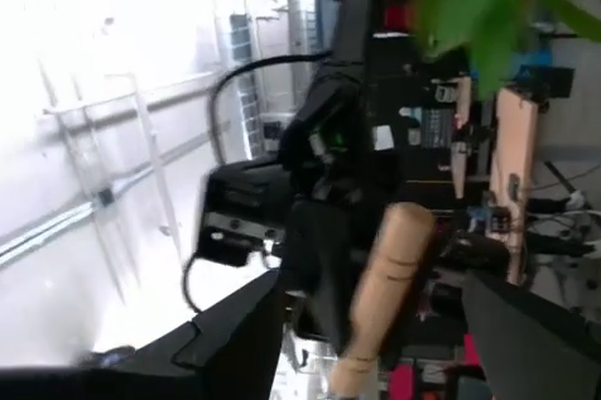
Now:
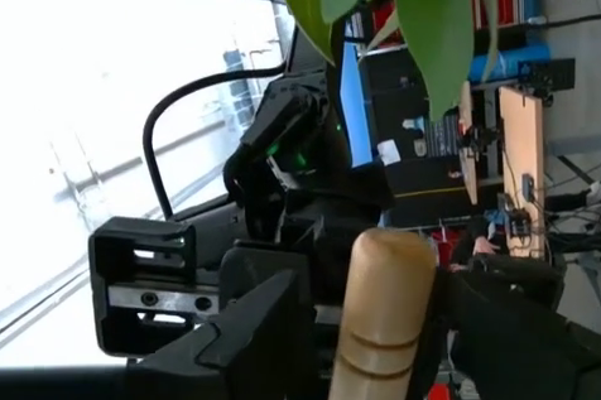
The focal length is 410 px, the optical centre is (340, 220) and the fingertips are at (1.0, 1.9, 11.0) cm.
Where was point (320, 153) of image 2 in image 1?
[353, 135]
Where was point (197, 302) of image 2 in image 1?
[267, 232]
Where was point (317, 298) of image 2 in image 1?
[352, 241]
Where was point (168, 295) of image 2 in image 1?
[248, 224]
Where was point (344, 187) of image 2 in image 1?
[367, 167]
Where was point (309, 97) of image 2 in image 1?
[351, 87]
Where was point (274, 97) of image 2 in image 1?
[323, 83]
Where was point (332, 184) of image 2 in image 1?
[359, 163]
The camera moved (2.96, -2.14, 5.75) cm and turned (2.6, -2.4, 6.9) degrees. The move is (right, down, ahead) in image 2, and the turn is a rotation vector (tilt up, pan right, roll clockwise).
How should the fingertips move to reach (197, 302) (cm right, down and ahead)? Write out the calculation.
Match in image 1: (267, 232)
Lens distortion: small
With the camera's turn undone = (267, 232) rotated by (-2.6, 2.4, -6.9) degrees = (287, 258)
Parallax in x = 287 − 197 = 90 px
Pixels from centre = 287 − 340 = -53 px
Depth = (focal length × move right − pixels from centre × move ahead) / parallax = (410 × 2.96 − (-53) × 5.75) / 90 = (1213.6 − (-304.75)) / 90 = 1518.35 / 90 = 16.9 cm
Right of the camera = (x − centre x) × depth / focal length = (197 − 340) × 16.9 / 410 = -5.9 cm
Down from the camera = (y − centre y) × depth / focal length = (302 − 220) × 16.9 / 410 = 3.4 cm
Offset = (right, down, depth) − fingertips = (-5.9, 3.4, 16.9) − (1.0, 1.9, 11.0) = (-6.9, 1.5, 5.9) cm
Between the fingers? no
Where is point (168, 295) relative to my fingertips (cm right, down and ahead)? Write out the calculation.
Match in image 1: (248, 224)
Lens distortion: small
With the camera's turn undone = (248, 224) rotated by (-2.6, 2.4, -6.9) degrees = (268, 252)
Parallax in x = 268 − 168 = 100 px
Pixels from centre = 268 − 340 = -72 px
Depth = (focal length × move right − pixels from centre × move ahead) / parallax = (410 × 2.96 − (-72) × 5.75) / 100 = (1213.6 − (-414)) / 100 = 1627.6 / 100 = 16.3 cm
Right of the camera = (x − centre x) × depth / focal length = (168 − 340) × 16.3 / 410 = -6.8 cm
Down from the camera = (y − centre y) × depth / focal length = (295 − 220) × 16.3 / 410 = 3.0 cm
Offset = (right, down, depth) − fingertips = (-6.8, 3.0, 16.3) − (1.0, 1.9, 11.0) = (-7.8, 1.1, 5.3) cm
Between the fingers? no
